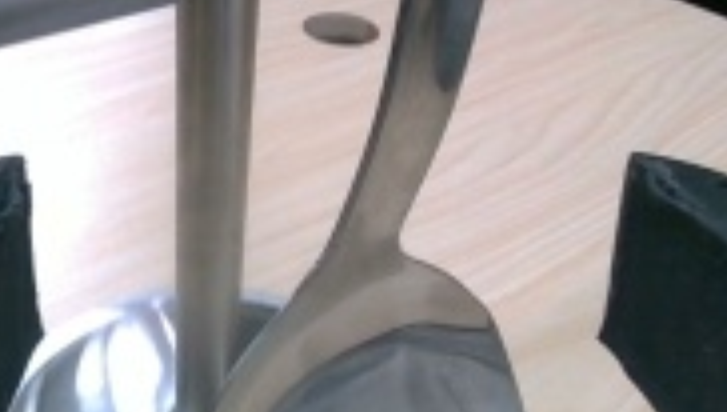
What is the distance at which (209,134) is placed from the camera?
0.202m

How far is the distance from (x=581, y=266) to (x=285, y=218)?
0.127 metres

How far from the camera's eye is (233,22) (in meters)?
0.185

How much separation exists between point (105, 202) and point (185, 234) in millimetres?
168

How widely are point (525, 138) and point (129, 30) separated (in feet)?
0.779

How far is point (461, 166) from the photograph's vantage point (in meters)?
0.435

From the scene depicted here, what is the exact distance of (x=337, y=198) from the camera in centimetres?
40.1

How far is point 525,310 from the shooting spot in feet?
1.175

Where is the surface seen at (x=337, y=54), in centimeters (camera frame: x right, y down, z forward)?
(-1.7, -9.0, 51.4)

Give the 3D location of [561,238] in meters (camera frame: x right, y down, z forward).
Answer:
(0.085, 0.014, 0.400)

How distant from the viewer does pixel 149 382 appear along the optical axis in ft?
0.960

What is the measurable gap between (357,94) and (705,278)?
39.7 cm

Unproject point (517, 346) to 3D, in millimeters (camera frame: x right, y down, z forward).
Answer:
(56, 52, 341)

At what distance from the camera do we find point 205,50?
188 mm

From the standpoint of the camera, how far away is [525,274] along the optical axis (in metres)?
0.376

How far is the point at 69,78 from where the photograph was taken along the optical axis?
0.453 metres

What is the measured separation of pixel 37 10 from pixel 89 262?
5.419ft

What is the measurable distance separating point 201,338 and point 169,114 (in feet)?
0.726
